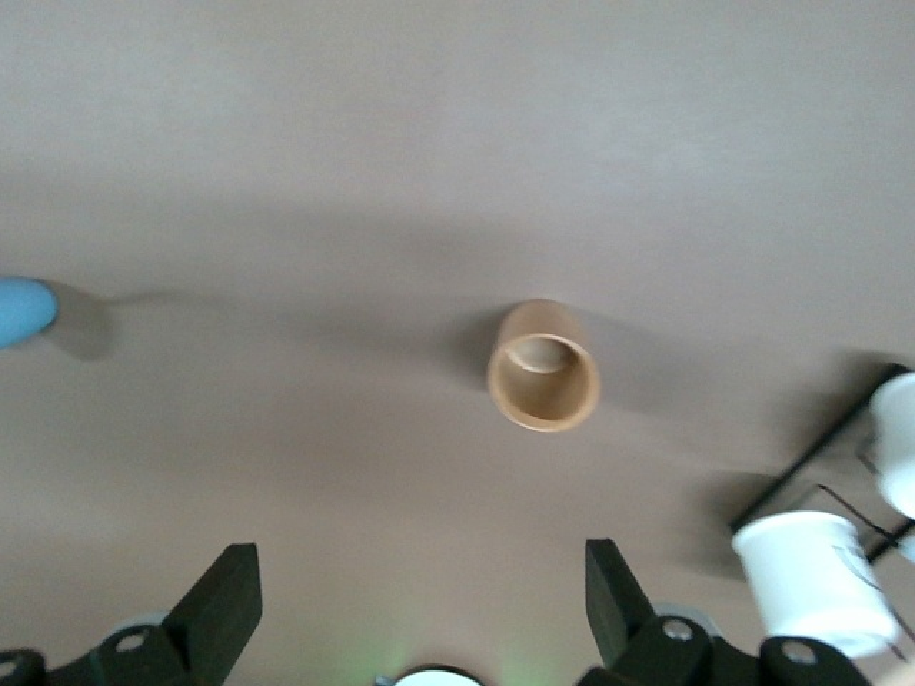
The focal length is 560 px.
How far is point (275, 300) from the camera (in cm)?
56.6
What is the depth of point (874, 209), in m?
0.466
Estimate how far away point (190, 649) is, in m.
0.112
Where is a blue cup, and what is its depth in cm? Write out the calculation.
Pixel: (23, 310)
Edges: (29, 279), (29, 337)
Span in pixels = 337 − 279 = 58 px
Physical span ≈ 6.2 cm
Distance = focal length × physical span ÷ span in pixels = 560 × 6.2 ÷ 58 = 59.9 cm
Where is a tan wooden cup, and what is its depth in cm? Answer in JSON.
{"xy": [542, 366], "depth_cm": 53.6}
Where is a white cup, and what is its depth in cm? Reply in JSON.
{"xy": [812, 580], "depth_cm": 42.3}
